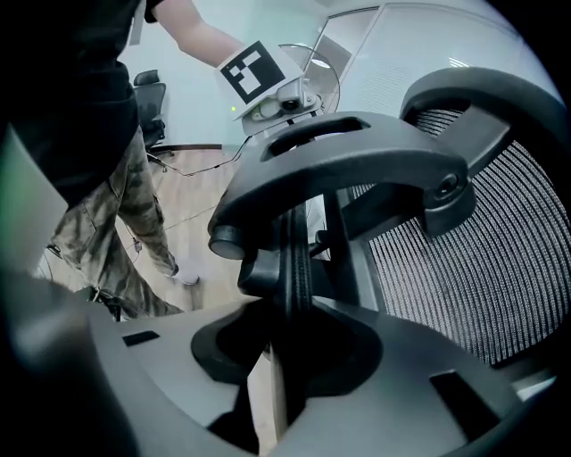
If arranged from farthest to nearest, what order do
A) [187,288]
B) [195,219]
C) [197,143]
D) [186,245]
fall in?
1. [197,143]
2. [195,219]
3. [186,245]
4. [187,288]

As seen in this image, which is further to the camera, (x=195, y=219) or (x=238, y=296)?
(x=195, y=219)

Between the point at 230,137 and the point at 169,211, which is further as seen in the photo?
the point at 230,137

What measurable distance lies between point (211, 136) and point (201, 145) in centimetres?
24.4

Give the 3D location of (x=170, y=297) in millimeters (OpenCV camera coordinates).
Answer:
(-848, 503, 739)

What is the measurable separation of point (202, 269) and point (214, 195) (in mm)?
822

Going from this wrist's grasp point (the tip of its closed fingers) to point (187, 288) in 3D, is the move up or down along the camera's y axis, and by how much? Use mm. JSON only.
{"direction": "down", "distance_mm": 392}

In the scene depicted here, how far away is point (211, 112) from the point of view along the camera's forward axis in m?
1.416

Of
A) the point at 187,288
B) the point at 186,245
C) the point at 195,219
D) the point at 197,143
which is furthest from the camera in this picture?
the point at 197,143

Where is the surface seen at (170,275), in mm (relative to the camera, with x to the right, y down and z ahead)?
(-806, 324, 738)

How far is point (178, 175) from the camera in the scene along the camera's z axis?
1.378m

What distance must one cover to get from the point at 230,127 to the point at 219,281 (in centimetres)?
212.5

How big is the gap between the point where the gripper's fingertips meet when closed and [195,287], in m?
1.070

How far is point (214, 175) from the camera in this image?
1557mm

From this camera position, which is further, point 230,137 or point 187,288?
point 230,137

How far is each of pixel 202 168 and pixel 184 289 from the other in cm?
153.6

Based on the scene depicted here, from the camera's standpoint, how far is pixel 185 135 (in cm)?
152.5

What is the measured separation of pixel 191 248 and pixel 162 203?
66.6cm

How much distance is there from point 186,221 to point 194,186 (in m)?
0.508

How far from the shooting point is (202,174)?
1509 mm

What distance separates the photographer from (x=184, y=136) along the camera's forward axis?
5.016ft

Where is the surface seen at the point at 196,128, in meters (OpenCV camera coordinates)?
(-1.352, -1.510, 1.517)

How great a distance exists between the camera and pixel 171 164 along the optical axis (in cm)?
144.5

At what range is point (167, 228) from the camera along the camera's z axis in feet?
3.284

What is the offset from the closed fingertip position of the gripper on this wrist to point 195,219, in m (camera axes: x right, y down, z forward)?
(-0.867, -0.146, 1.043)

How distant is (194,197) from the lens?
1.277 metres
